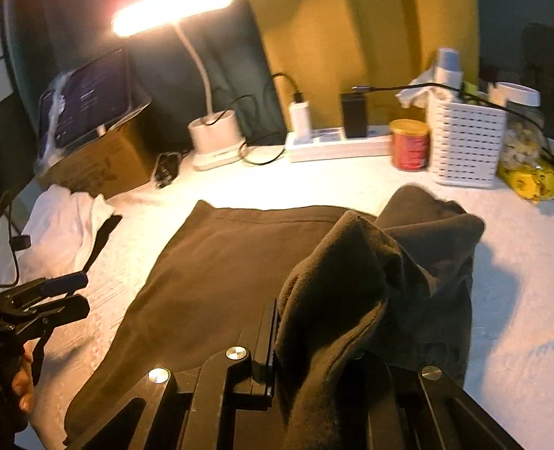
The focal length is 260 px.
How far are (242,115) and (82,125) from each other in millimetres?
320

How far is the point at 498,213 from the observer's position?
0.225m

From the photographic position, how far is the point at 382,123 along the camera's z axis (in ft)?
1.305

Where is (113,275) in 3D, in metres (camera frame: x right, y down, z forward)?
(-0.219, 0.065, 0.291)

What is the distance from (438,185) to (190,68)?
1.458ft

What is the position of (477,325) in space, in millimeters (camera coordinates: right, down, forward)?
(164, 81, 151)

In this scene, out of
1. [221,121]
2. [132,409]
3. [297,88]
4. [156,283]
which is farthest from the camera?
[221,121]

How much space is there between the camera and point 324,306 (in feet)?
0.290

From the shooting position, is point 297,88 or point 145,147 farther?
point 145,147

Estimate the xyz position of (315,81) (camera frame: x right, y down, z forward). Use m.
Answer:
(0.058, -0.228, 0.360)

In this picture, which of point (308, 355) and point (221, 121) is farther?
point (221, 121)

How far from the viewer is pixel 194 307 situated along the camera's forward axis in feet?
0.712

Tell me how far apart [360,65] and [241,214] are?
0.280 meters

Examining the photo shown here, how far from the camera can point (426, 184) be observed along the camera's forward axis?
0.976 feet

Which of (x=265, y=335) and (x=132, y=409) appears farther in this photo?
(x=265, y=335)

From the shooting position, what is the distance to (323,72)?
345 millimetres

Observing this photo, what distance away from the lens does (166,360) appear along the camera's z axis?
17.9 cm

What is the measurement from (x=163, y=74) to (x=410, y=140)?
44.3 centimetres

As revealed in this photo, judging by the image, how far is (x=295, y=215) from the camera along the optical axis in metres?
0.284

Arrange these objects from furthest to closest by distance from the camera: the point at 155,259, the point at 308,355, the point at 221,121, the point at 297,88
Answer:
1. the point at 221,121
2. the point at 297,88
3. the point at 155,259
4. the point at 308,355

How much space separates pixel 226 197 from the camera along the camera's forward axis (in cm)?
36.6

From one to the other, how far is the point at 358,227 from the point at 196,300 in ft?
0.597

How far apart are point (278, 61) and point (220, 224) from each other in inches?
10.74
